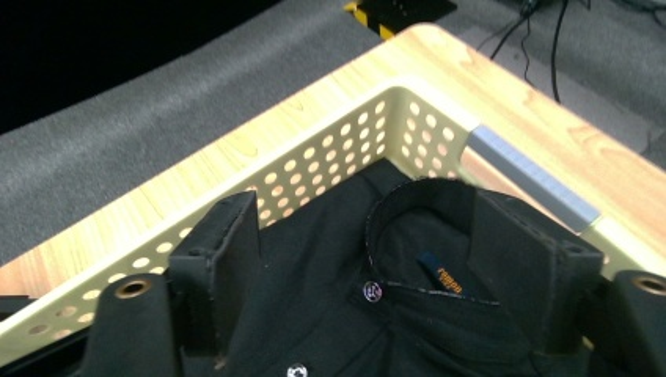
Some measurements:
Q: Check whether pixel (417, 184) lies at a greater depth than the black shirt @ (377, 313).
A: yes
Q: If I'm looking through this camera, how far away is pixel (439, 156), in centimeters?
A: about 24.1 cm
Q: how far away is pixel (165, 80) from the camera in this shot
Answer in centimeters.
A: about 134.0 cm
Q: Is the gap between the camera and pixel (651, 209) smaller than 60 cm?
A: yes
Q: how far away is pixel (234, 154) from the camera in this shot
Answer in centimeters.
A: about 31.7 cm
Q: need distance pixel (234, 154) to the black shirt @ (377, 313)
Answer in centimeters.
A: about 20.2 cm
